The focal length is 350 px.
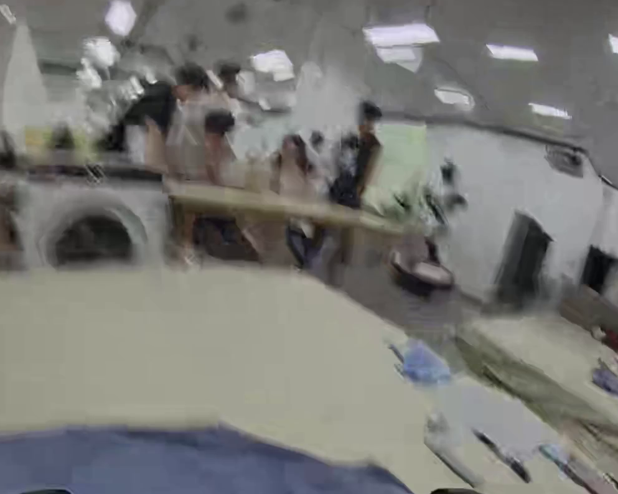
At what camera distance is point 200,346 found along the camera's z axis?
58.9 cm

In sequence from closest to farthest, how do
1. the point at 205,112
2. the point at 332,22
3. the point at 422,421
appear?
the point at 422,421 → the point at 205,112 → the point at 332,22

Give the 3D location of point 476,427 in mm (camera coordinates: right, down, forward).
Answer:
(308, 294, 530)

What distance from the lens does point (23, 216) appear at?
3.351 ft

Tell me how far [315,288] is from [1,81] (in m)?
6.120

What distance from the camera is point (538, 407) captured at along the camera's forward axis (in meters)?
1.122

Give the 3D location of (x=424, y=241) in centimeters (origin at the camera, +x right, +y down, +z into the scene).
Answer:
(141.2, -11.0, 425.8)

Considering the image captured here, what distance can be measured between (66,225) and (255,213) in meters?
0.837

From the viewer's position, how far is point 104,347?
0.494m

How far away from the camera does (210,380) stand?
493 mm

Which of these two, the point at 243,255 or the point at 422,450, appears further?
the point at 243,255

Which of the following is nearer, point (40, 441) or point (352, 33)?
point (40, 441)

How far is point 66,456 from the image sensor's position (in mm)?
258

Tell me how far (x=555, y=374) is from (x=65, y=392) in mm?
1724

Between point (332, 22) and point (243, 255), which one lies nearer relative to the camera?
point (243, 255)

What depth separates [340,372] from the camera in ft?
2.047

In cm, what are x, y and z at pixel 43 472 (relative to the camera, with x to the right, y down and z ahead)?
(-25.5, 21.0, 22.5)

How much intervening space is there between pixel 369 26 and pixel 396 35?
255.1 cm

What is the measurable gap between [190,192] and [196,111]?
856mm

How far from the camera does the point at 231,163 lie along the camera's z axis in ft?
7.466

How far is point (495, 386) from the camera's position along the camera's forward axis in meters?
1.327

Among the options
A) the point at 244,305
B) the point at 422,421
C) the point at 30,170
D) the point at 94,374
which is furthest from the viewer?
the point at 30,170

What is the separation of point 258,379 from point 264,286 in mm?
503
